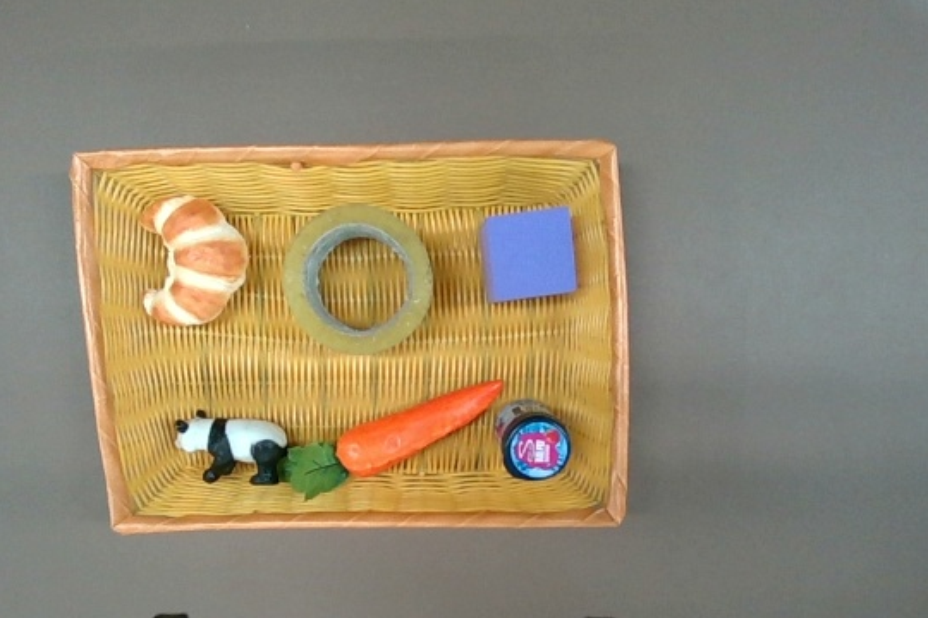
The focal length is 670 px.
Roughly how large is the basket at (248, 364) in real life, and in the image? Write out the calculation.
Actual size ≈ 39.4 cm
Opposite edges: (88, 344), (626, 331)
Size in pixels = √((626 - 88)² + (344 - 331)²) = 538 px
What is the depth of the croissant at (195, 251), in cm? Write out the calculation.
Actual size ≈ 9.5 cm
Opposite edges: (193, 197), (198, 324)
Size in pixels = √((198 - 193)² + (324 - 197)²) = 127 px
Distance = focal length × actual size / size in pixels = 670 × 9.5 / 127 = 50.1 cm
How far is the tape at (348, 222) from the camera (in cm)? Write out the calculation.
Actual size ≈ 10.9 cm
Opposite edges: (284, 278), (432, 278)
Size in pixels = 432 - 284 = 148 px
Distance = focal length × actual size / size in pixels = 670 × 10.9 / 148 = 49.3 cm
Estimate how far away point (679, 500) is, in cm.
56.6
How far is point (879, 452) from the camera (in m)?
0.56
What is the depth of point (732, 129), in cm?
53.0
